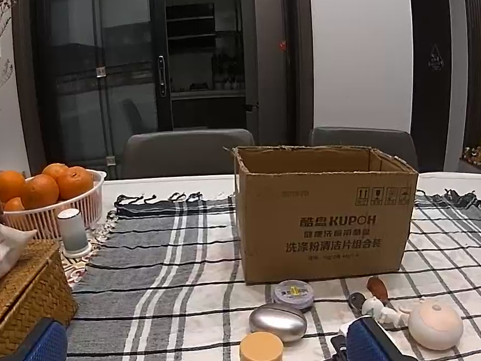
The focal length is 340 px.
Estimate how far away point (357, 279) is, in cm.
42.9
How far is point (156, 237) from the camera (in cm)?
58.1
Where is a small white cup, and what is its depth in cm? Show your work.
Location: (70, 223)
Opposite edges: (65, 209), (78, 257)
Size in pixels = √((78 − 65)² + (257 − 209)²) = 50 px
Physical size ≈ 8.1 cm
Distance from the camera = focal length × physical size ÷ size in pixels = 340 × 8.1 ÷ 50 = 55.1 cm
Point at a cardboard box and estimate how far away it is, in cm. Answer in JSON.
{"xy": [318, 213], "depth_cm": 38.9}
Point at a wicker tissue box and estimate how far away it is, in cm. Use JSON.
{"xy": [33, 290], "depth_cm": 30.7}
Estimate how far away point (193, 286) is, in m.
0.445
